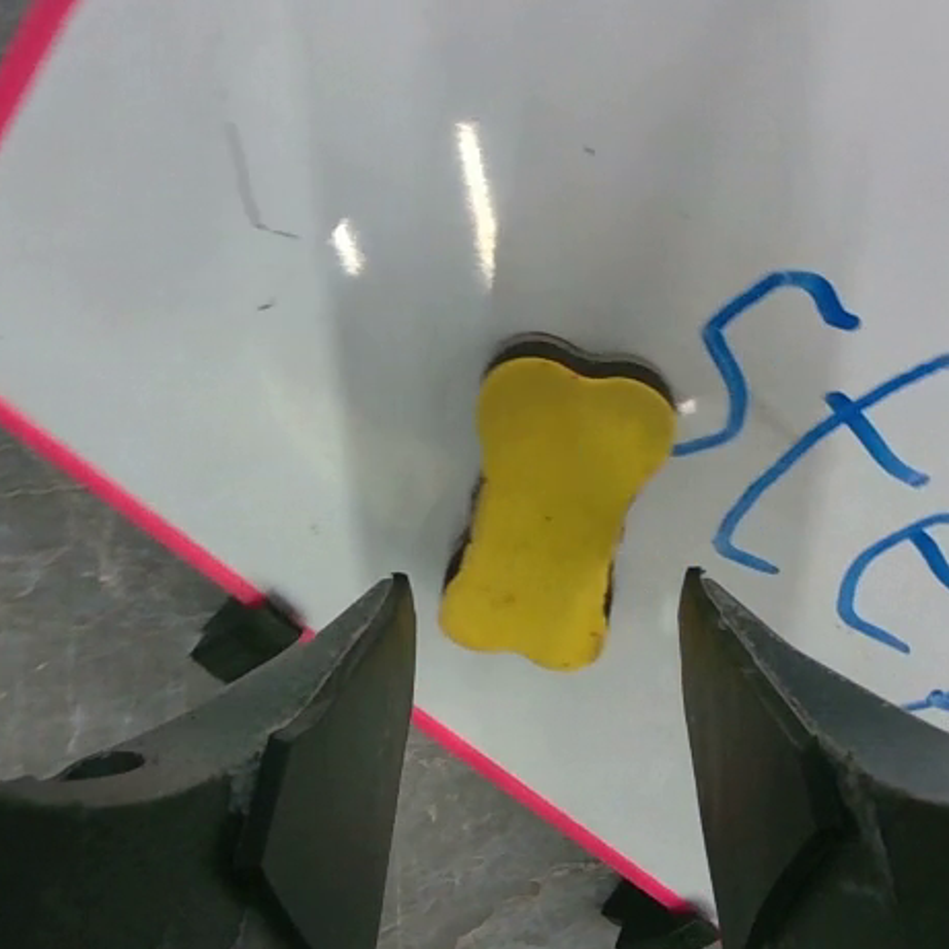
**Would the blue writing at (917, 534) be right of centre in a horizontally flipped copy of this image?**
no

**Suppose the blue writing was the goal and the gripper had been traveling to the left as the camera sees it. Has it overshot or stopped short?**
overshot

